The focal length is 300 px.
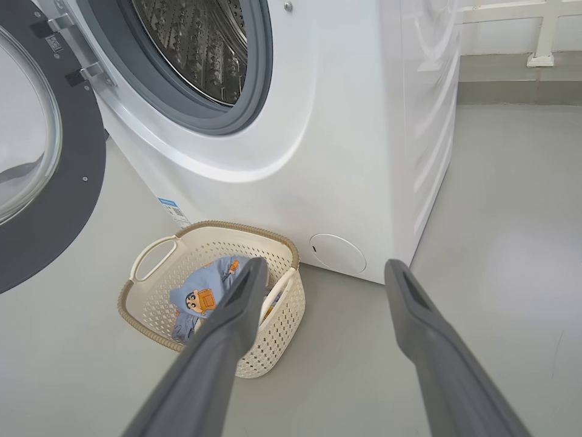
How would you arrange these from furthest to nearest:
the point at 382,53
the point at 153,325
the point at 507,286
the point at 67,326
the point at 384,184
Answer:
the point at 67,326 → the point at 153,325 → the point at 507,286 → the point at 384,184 → the point at 382,53

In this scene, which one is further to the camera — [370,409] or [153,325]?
[153,325]

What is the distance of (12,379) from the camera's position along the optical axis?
61.4 centimetres

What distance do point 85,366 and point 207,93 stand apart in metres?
0.55

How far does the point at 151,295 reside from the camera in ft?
1.79

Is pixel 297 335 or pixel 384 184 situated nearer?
pixel 384 184

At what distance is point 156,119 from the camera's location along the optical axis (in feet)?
1.73

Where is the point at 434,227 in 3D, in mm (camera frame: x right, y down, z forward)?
(287, 17, 580)

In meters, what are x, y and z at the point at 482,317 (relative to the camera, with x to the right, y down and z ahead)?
(0.288, 0.148, 0.428)

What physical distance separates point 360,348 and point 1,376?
2.369 ft

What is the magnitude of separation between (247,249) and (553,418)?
1.622 ft

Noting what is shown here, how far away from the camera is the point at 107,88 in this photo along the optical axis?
53.1 centimetres

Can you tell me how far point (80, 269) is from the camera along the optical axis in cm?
83.0

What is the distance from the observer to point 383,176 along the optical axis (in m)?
0.34

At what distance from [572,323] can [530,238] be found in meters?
0.17

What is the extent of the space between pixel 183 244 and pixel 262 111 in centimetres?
31.6

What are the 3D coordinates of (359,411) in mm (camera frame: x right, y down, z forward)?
(91, 255, 390)

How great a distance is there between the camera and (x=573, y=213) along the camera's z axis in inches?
19.84

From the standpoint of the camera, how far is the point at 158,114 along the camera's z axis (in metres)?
0.52

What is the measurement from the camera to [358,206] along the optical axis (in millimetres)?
397

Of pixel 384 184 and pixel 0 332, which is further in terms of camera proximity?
pixel 0 332

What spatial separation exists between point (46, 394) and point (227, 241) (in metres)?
0.42

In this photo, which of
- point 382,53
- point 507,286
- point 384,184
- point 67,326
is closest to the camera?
point 382,53
